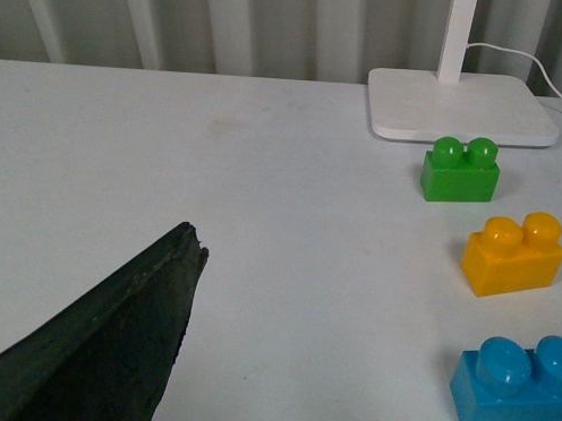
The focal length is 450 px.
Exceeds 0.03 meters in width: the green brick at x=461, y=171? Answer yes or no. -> Yes.
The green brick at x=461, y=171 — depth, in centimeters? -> 40.5
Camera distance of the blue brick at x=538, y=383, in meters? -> 0.233
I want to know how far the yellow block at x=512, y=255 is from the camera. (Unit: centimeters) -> 31.9
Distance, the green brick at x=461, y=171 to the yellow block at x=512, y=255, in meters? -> 0.104
